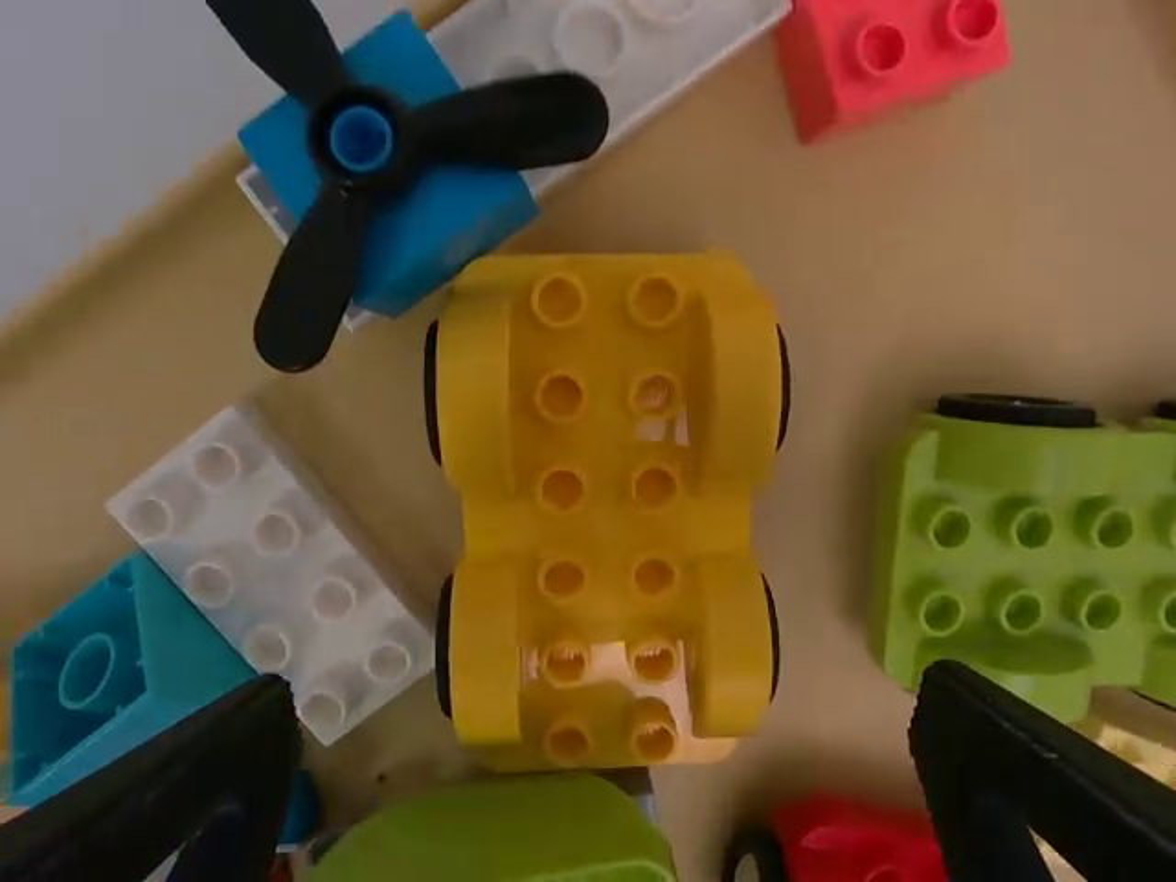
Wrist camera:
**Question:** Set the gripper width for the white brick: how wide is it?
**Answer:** about 1.3 in

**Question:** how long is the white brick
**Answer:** about 2.6 in

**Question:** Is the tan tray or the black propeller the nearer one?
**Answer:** the black propeller

